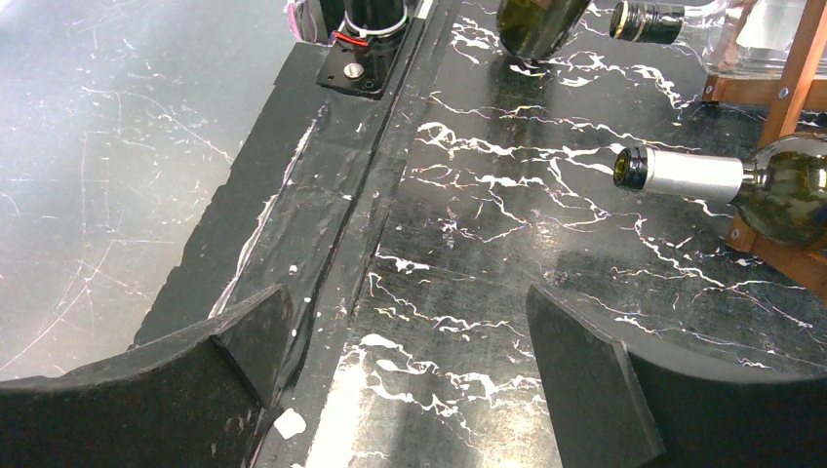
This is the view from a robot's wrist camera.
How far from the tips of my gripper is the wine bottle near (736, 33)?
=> approximately 39.1 cm
